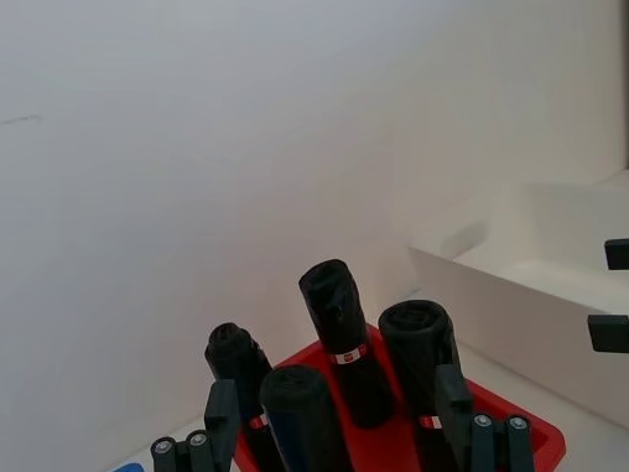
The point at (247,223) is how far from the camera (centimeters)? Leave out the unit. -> 52.9
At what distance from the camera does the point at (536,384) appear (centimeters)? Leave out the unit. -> 44.9
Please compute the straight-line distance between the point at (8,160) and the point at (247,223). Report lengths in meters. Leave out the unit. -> 0.227
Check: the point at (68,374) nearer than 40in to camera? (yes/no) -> Yes.
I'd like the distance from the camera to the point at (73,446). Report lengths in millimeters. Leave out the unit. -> 484
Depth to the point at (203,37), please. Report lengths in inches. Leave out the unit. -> 18.6
